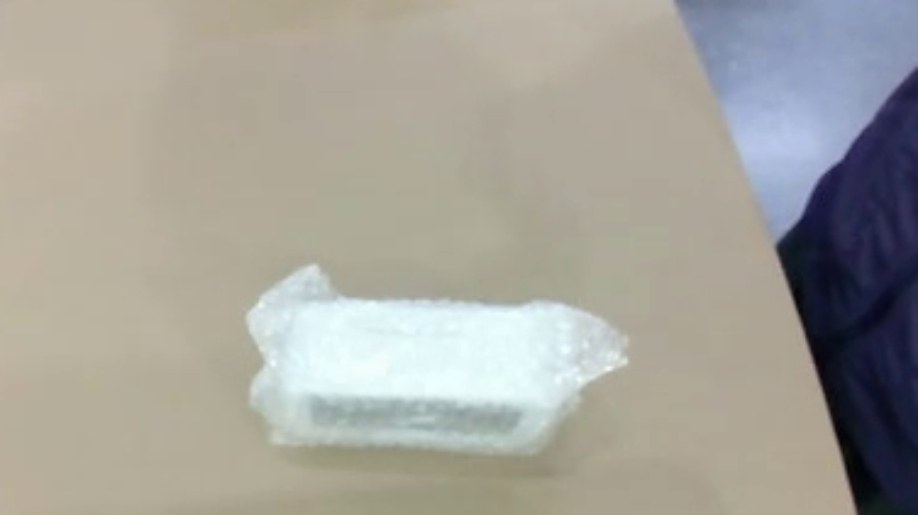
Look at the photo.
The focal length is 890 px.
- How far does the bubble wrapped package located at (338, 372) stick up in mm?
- It's 81 millimeters tall.
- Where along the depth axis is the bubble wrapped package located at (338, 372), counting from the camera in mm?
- Depth: 429 millimeters.
